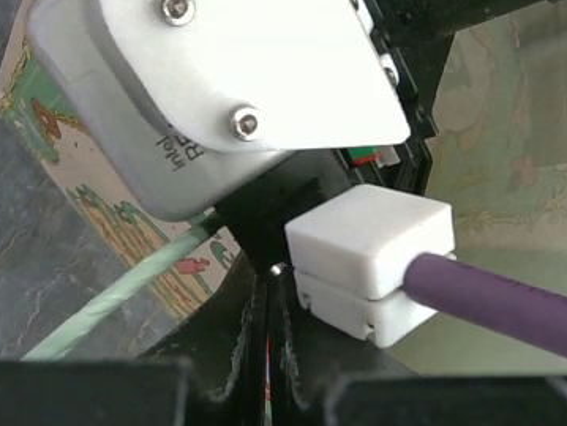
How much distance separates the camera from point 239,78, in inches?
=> Approximately 3.5 in
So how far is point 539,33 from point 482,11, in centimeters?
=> Approximately 5.8 cm
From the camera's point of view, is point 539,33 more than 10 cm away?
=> Yep
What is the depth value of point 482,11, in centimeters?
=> Approximately 14.8 cm
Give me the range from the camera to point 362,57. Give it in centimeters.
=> Approximately 9.8 cm
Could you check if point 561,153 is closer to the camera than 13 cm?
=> Nope
